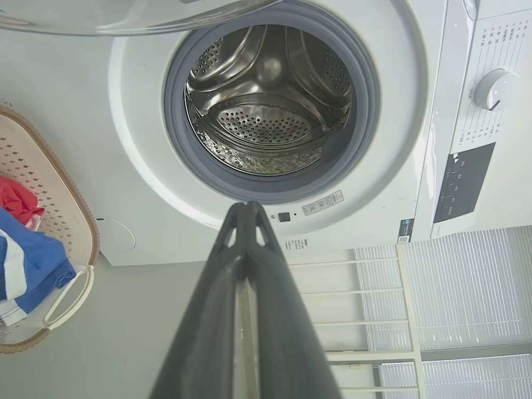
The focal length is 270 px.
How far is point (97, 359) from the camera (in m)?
0.632
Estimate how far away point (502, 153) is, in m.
0.458
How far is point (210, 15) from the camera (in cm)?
36.3
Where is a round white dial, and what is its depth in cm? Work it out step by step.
Position in the image: (497, 86)
Edges: (488, 109), (504, 69)
Size in the image = sqrt((504 - 488)**2 + (109 - 69)**2) = 43 px
Real size ~ 5.7 cm
Distance = focal length * real size / size in the image = 270 * 5.7 / 43 = 35.8 cm
